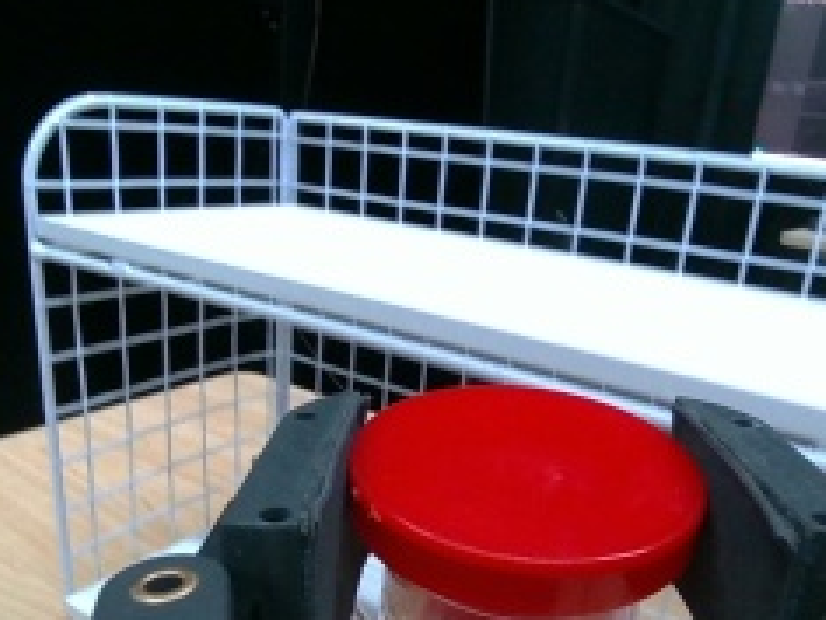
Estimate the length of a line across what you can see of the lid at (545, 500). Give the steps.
True size ≈ 3.9 cm
Edges: (355, 500), (705, 500)
Size in the image = 705 − 355 = 350 px
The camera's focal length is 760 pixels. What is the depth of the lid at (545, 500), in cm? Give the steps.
Distance from the camera = focal length × true size ÷ size in the image = 760 × 3.9 ÷ 350 = 8.5 cm
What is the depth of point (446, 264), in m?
0.302
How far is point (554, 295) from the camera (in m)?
0.262
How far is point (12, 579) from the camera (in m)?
0.416
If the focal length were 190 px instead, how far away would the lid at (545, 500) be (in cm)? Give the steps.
Distance from the camera = focal length × true size ÷ size in the image = 190 × 3.9 ÷ 350 = 2.1 cm
